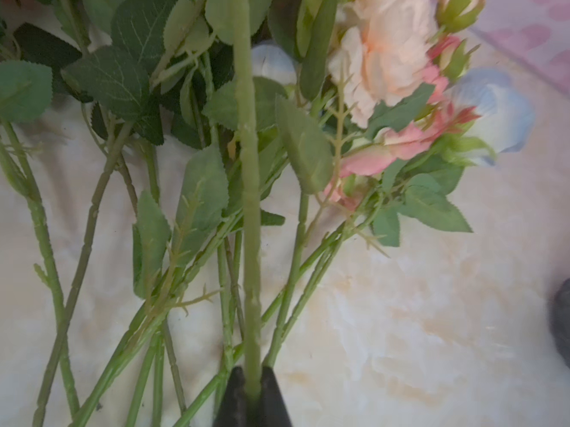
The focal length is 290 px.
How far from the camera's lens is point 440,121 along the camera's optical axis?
0.251m

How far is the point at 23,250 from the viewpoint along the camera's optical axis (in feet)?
0.516

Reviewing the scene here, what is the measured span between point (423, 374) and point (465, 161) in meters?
0.171

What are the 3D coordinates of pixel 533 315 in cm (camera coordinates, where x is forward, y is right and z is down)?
(29.8, 22.7, 8.9)

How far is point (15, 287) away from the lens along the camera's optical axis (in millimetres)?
152

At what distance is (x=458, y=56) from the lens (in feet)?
0.810

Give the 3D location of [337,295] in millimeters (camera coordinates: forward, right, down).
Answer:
(229, 38, 60)

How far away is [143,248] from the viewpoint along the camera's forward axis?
14.2 centimetres

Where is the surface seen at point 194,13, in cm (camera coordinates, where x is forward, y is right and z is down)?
(17.3, -5.6, -11.5)

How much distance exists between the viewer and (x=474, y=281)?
0.280m

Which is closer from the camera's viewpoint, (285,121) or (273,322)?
(285,121)

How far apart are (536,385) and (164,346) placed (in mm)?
323

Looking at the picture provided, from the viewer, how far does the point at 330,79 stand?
0.173 meters

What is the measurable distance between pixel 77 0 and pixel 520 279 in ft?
1.393

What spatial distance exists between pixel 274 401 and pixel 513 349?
297 millimetres

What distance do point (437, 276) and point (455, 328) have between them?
0.043m

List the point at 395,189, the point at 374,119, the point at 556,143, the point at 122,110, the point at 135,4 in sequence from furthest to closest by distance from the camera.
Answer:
the point at 556,143 → the point at 395,189 → the point at 374,119 → the point at 135,4 → the point at 122,110

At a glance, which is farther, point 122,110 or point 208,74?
point 208,74

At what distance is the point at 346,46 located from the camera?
6.47 inches

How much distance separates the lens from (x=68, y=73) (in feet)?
0.408

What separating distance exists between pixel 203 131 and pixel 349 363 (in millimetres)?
190

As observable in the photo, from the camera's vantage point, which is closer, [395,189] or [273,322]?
[273,322]

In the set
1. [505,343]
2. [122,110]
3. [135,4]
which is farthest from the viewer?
[505,343]
